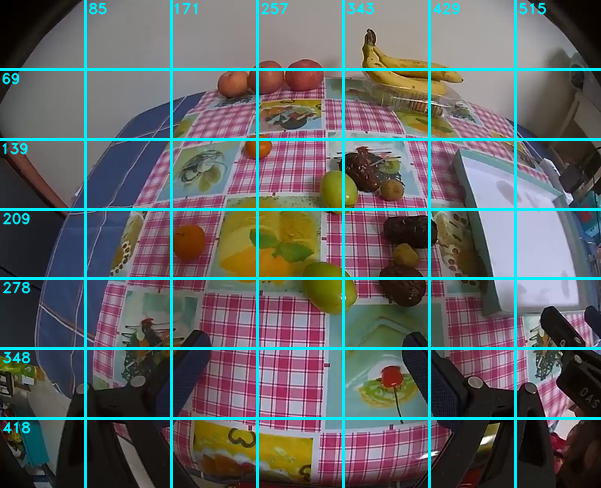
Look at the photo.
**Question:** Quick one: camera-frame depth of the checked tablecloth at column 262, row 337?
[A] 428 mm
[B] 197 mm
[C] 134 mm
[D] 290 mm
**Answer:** B

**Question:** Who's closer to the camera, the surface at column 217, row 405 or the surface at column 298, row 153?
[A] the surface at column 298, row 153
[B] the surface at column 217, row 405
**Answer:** B

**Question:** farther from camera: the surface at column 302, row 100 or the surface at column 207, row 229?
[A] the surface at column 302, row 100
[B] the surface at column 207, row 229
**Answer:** A

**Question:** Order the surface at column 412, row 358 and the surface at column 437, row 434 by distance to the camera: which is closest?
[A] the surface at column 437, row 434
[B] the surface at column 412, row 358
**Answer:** B

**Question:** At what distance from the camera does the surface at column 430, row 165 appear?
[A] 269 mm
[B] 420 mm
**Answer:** A

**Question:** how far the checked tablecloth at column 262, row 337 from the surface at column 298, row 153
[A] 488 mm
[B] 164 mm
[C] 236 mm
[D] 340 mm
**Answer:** C

